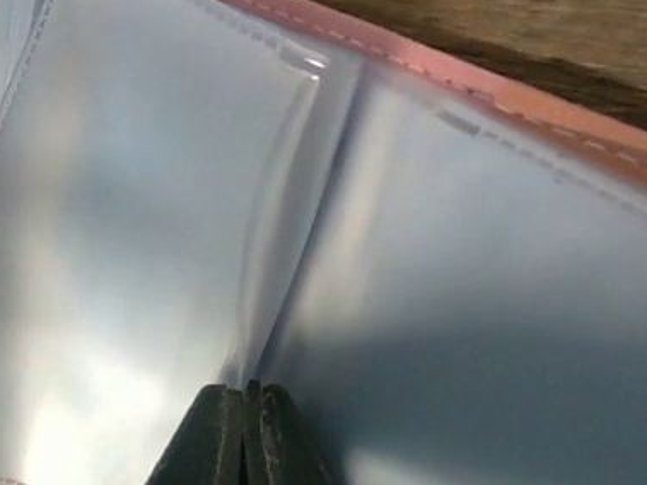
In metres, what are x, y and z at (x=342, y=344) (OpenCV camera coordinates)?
(0.002, 0.012, 0.085)

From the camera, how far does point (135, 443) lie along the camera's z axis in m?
0.109

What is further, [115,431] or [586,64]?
[115,431]

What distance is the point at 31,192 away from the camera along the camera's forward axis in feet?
0.380

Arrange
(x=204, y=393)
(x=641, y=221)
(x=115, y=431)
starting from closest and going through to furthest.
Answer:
(x=641, y=221), (x=204, y=393), (x=115, y=431)

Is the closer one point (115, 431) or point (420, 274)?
point (420, 274)

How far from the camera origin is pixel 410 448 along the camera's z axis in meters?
0.082

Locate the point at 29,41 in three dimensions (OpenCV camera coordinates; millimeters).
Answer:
(-52, -35, 110)

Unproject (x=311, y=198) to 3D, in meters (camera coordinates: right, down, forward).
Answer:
(-0.002, -0.005, 0.083)

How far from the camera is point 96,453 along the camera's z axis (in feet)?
0.378

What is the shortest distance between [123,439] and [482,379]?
6.4 cm

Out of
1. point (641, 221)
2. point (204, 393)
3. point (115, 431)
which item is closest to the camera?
point (641, 221)

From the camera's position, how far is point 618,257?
0.066 metres

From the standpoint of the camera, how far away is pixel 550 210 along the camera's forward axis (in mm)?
69

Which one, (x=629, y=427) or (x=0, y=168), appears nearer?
(x=629, y=427)

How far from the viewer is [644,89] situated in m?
0.069

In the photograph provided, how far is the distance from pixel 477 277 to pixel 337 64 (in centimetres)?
2.9

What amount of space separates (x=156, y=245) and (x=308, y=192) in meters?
0.029

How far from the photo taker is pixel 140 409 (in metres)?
0.107

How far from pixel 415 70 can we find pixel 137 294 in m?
0.056

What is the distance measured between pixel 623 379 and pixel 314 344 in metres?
0.035

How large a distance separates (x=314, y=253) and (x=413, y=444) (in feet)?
0.082

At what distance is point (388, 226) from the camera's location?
79mm
